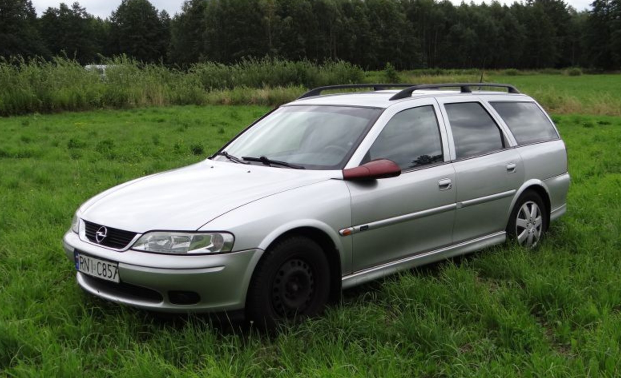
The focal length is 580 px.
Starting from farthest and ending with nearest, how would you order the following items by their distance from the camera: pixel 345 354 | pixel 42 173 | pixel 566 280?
1. pixel 42 173
2. pixel 566 280
3. pixel 345 354

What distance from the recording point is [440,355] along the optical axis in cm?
326

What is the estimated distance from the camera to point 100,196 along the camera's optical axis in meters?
4.31

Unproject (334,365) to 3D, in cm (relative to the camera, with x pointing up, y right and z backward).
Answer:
(-91, 12, -296)

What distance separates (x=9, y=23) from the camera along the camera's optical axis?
75.3 metres

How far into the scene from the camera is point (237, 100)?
78.7 ft

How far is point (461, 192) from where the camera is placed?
15.6 feet

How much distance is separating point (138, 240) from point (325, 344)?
49.6 inches

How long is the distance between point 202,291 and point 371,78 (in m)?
31.9

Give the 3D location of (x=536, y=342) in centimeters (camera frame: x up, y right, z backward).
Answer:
(-89, 131, -335)

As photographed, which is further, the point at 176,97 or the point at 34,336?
the point at 176,97

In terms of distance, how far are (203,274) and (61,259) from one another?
230cm

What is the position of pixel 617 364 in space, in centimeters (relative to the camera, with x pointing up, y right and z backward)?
(-93, 163, -306)

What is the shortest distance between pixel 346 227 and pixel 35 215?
421cm

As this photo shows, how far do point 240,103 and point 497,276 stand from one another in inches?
799

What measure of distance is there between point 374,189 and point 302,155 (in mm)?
669

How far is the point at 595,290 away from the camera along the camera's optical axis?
13.7 ft

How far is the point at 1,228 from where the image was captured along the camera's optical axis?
19.7 ft

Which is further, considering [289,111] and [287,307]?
[289,111]

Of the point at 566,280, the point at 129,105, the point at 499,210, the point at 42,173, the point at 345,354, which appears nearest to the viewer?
the point at 345,354

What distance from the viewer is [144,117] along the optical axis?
1815cm

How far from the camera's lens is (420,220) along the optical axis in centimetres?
442

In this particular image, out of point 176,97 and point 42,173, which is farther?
point 176,97
